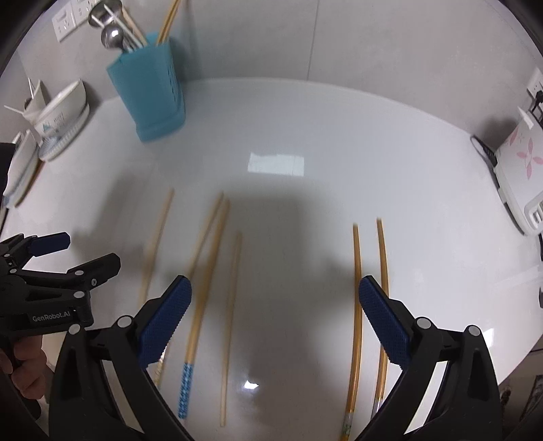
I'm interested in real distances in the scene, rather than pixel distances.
(1) what is distance between pixel (218, 130) and pixel (235, 306)
Solution: 0.214 metres.
(2) What is the distance between pixel (436, 293) and the blue utensil holder @ (149, 91), measured point to point?
Solution: 0.403 metres.
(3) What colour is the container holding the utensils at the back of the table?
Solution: Blue
(4) Compute the depth of the blue utensil holder @ (149, 91) in camera coordinates.
Solution: 0.179 metres.
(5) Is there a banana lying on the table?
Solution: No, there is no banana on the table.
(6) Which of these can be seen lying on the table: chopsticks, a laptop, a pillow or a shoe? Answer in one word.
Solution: Chopsticks
(7) Please tell me the depth of pixel (436, 293) as seen from the camera.
Solution: 0.170 metres.
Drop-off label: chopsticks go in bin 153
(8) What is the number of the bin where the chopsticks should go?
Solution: Bin 153
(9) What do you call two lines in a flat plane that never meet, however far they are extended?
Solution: They are called parallel lines.
